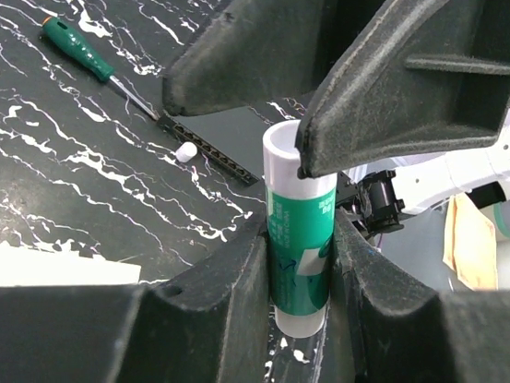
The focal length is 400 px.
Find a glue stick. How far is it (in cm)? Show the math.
Pixel: (301, 198)
Opposite edges: (269, 230), (333, 227)
Apparent span = √((333 - 269)² + (230 - 227)²) = 64 px
Actual span ≈ 1.8 cm
Depth = focal length × actual span / apparent span = 400 × 1.8 / 64 = 11.2 cm
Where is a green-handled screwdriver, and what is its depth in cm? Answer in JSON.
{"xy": [62, 34], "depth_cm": 45.1}
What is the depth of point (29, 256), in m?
0.365
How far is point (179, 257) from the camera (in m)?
0.468
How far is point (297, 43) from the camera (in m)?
0.134
